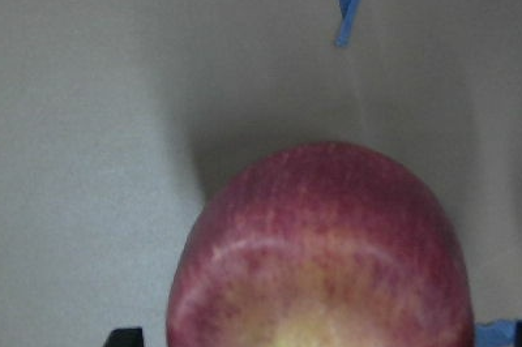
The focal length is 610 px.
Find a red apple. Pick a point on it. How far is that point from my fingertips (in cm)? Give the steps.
Where the fingertips would meet: pixel (325, 338), depth ≈ 16.0 cm
Red apple: pixel (320, 308), depth ≈ 12.2 cm
Forward = object depth - fingertip depth = 12.2 - 16.0 = -3.8 cm
Right of the fingertips ≈ -0.4 cm
Down from the fingertips ≈ -2.0 cm
Distance = √(forward² + right² + down²) = √((-3.8)² + (-0.4)² + (-2.0)²) = 4.3 cm
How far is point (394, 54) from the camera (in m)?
0.173
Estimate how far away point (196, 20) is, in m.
0.172
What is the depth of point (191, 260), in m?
0.134
